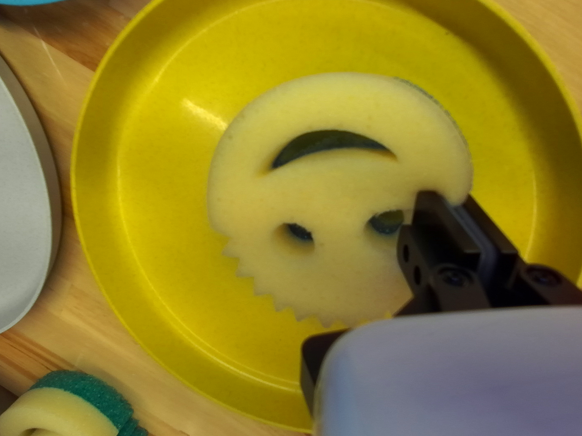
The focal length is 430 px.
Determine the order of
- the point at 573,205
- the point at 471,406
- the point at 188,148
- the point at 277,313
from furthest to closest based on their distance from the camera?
the point at 277,313 → the point at 188,148 → the point at 573,205 → the point at 471,406

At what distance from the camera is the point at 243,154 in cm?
15.4

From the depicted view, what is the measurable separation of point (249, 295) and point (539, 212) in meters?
0.155

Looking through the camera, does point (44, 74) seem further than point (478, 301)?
Yes

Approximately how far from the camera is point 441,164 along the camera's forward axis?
0.474ft

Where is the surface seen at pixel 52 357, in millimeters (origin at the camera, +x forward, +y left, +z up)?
(315, 182, -107)

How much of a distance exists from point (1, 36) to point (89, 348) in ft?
0.687

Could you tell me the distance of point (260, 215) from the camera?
0.165m

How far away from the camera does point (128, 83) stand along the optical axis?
0.215m

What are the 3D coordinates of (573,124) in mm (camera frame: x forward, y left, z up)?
(172, -107, 36)

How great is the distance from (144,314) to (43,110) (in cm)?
13.5

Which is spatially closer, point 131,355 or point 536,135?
point 536,135

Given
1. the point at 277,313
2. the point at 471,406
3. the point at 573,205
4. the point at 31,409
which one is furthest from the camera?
the point at 31,409

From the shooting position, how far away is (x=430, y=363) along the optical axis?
0.070 metres

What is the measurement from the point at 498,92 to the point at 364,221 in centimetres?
8.8

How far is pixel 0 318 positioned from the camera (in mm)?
293

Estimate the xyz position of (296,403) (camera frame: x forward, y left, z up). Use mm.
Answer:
(260, -3, -114)

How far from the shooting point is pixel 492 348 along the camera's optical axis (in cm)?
7.3

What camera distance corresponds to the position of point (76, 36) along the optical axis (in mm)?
224

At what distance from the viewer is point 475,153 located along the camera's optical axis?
7.91 inches

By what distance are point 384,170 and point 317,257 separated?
0.145 ft

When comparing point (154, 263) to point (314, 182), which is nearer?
point (314, 182)

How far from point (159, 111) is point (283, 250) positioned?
109 mm
